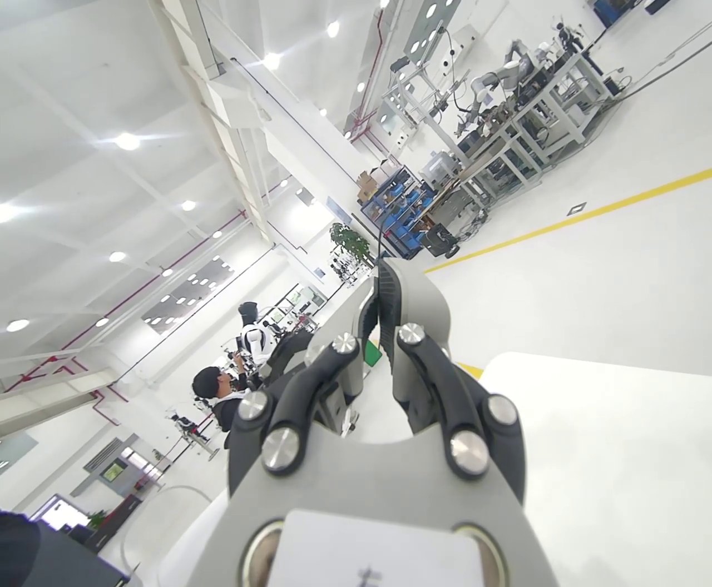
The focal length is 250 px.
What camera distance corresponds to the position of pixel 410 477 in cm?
5.3

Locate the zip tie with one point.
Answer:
(380, 239)

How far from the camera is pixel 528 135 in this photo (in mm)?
3168

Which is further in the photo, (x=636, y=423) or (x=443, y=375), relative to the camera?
(x=636, y=423)

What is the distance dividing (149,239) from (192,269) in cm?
126.0

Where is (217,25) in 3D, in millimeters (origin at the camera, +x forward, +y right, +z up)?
(3127, -2013, 3143)

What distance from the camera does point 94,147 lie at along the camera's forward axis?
3.304 metres

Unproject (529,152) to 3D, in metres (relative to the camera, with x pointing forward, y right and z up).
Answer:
(3.360, 2.063, 1.658)

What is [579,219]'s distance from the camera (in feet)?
6.358

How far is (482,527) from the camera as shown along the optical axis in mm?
47

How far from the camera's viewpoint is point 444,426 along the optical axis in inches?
2.46

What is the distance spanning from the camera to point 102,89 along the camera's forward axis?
2979mm

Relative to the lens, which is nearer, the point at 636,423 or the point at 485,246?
the point at 636,423

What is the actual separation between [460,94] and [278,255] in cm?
559.5

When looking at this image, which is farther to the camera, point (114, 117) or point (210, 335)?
point (210, 335)

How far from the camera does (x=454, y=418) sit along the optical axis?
0.063 meters

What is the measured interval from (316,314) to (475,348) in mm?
5219

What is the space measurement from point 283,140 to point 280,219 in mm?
3086
